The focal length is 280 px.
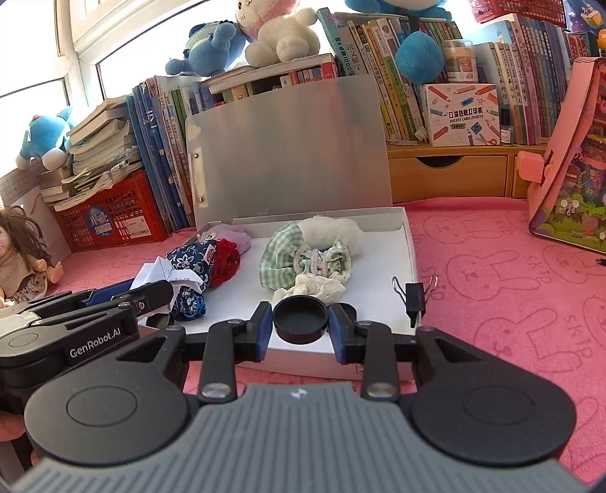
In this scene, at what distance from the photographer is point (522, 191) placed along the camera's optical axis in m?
0.336

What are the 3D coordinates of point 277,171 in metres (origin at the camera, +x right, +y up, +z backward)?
(-0.032, 0.103, -0.408)

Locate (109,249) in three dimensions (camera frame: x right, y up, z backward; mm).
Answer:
(-418, -19, -519)

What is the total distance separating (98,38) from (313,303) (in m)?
0.912

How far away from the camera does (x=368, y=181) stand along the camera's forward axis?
0.367 meters

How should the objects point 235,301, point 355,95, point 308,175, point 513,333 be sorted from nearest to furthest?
point 513,333 < point 235,301 < point 355,95 < point 308,175

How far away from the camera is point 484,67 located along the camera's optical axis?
29.8cm

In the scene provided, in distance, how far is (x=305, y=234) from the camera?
0.303m

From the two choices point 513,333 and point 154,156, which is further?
point 154,156

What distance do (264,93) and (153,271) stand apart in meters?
0.308

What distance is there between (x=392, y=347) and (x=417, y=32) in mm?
417

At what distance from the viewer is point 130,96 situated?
38.0 centimetres

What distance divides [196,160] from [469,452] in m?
0.472

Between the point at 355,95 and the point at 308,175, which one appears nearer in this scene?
the point at 355,95

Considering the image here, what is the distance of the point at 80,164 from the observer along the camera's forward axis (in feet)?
1.458

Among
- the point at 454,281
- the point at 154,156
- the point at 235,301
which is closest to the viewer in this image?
the point at 454,281

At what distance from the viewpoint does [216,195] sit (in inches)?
17.01

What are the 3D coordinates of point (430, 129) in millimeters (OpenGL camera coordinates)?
(193, 164, -362)

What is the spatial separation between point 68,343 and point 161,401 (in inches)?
3.04

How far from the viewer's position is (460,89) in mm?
311

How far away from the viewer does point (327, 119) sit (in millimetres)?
364

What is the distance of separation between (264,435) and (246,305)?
24.6cm

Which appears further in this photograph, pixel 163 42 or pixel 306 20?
pixel 163 42
